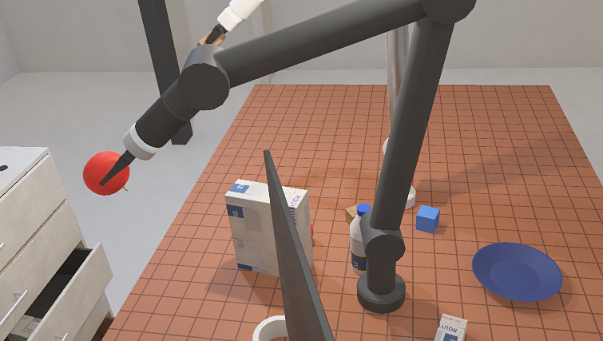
A string stretched from the spot at pixel (x=390, y=327) to the block near (x=427, y=219) would measure 30.7 cm.
The scene depth at the block near (x=427, y=219) is 122.7 cm.
Of the spot at pixel (x=391, y=283) and the spot at pixel (x=12, y=272), the camera is farther from the spot at pixel (x=12, y=272).
The camera is separated from the box near (x=259, y=224) by 109.1 cm.
A straight line from the box near (x=259, y=224) to the spot at pixel (x=12, y=272) would be 77.0 cm long.
The picture puts the plate near (x=517, y=271) at a depth of 111.3 cm.
The spot at pixel (x=360, y=151) sits 158.4 cm from the camera.
